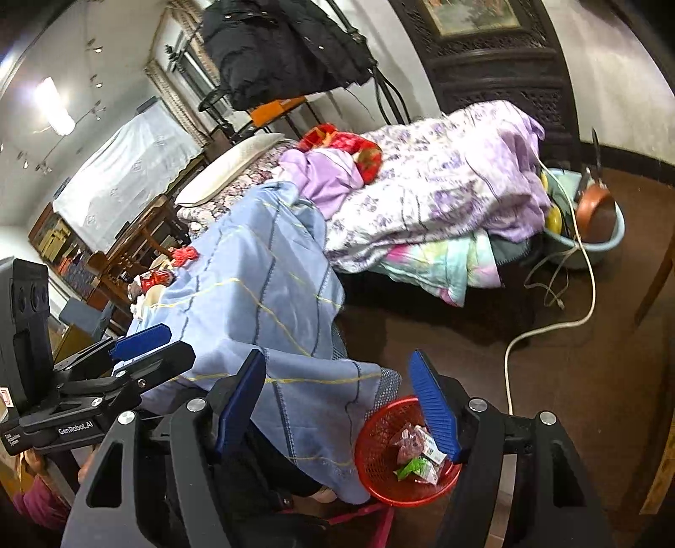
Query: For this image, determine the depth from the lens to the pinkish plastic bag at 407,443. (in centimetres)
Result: Looks like 46.6 cm.
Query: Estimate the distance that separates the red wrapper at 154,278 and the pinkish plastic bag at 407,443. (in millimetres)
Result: Straight line: 677 mm.
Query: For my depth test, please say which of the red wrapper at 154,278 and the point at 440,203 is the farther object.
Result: It would be the red wrapper at 154,278.
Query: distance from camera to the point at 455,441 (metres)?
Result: It's roughly 0.064 m from the lens.
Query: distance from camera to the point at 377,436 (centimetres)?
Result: Estimated at 46.0 cm.
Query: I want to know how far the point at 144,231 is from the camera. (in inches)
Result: That's 42.6 in.
